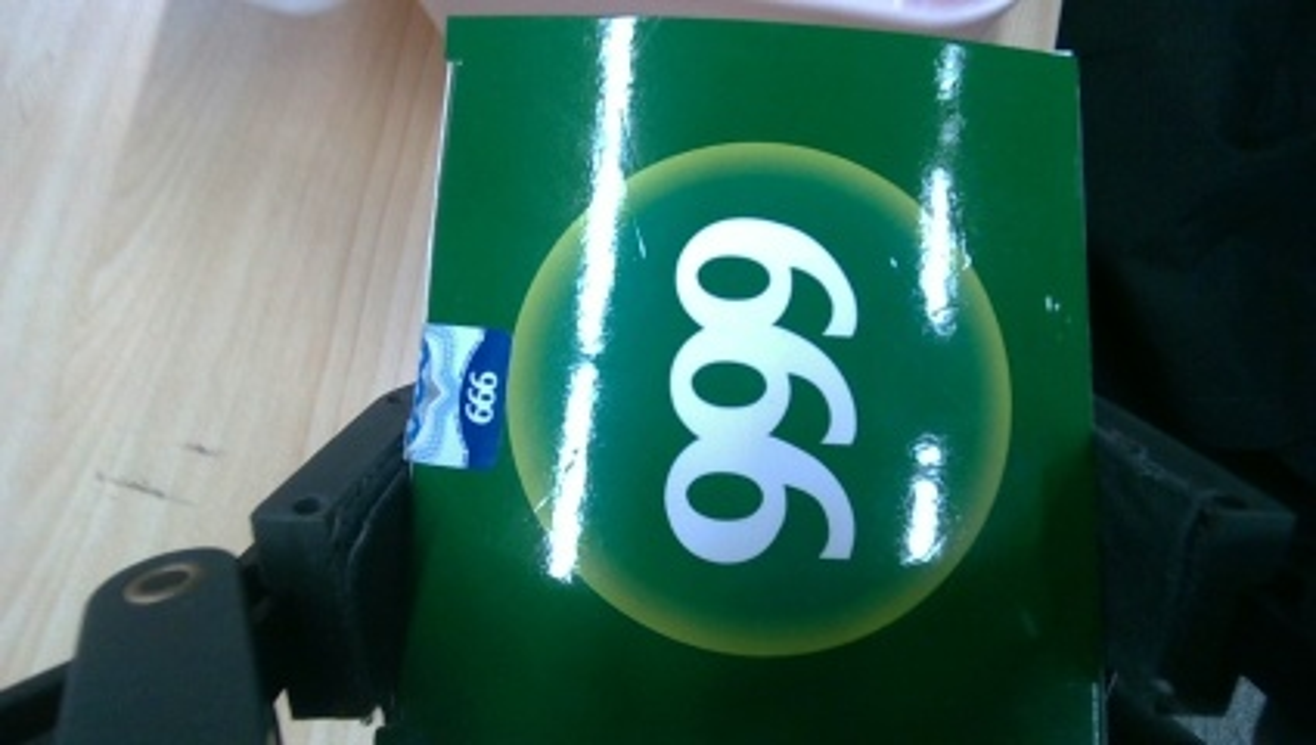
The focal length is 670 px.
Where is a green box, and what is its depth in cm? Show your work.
Location: (752, 426)
Endpoints: (422, 379), (1086, 382)
Size in the image = sqrt((1086 - 422)^2 + (382 - 379)^2) = 664 px
Physical size ≈ 7.5 cm
Distance from the camera = focal length * physical size / size in the image = 670 * 7.5 / 664 = 7.6 cm
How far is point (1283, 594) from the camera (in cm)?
6.3
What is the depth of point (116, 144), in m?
0.276
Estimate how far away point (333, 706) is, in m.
0.069
